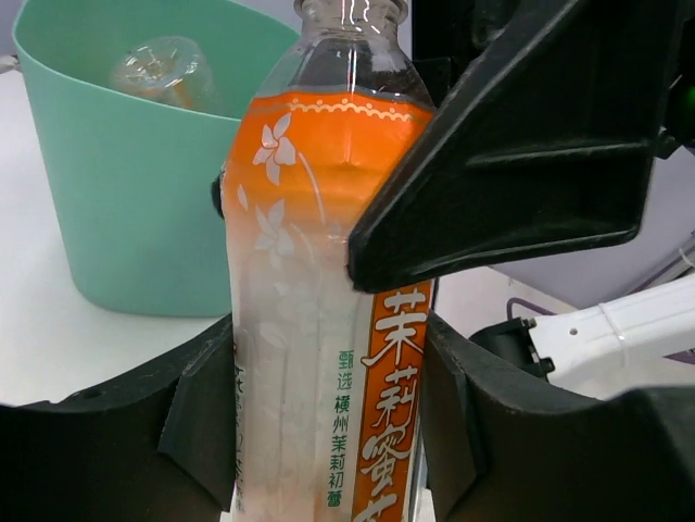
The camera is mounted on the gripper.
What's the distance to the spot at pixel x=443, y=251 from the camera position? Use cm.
9.5 centimetres

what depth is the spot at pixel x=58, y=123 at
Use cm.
27.5 centimetres

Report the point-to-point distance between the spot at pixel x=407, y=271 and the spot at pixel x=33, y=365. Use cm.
41.8 centimetres

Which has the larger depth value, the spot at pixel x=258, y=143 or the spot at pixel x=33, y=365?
the spot at pixel x=33, y=365

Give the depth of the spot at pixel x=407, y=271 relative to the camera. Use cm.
9.2 centimetres

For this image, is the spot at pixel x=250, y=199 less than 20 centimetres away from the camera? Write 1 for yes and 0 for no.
1

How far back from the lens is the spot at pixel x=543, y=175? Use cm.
10.3 centimetres

